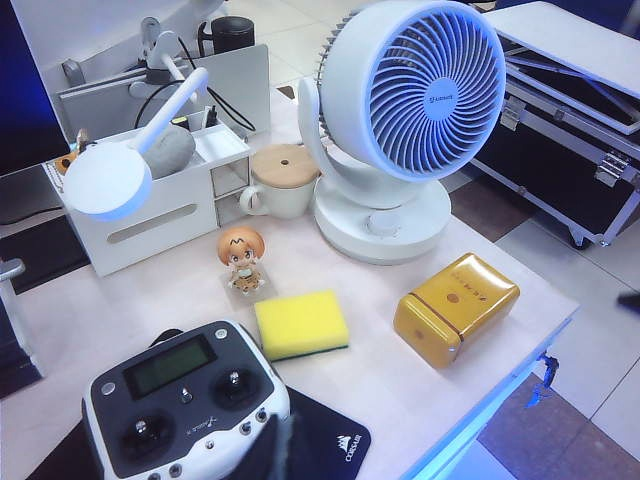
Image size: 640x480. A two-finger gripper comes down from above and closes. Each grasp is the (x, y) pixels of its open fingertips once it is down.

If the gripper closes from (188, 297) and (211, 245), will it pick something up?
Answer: No

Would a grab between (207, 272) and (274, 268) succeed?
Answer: No

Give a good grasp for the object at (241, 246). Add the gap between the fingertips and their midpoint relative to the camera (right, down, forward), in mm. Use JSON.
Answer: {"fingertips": [[208, 254], [273, 251]], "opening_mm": 79, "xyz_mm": [-108, 14, 559]}

